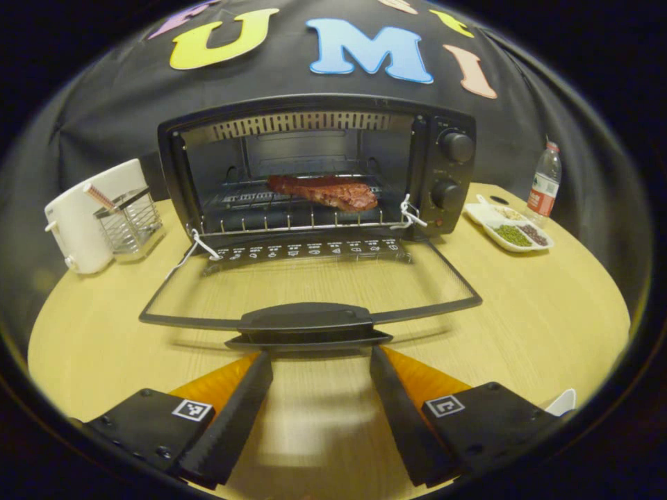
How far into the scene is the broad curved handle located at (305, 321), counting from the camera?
That's 5.6 inches.
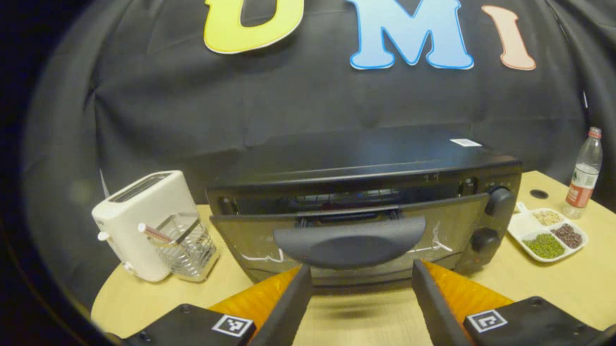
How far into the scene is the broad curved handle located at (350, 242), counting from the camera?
That's 5.5 inches.
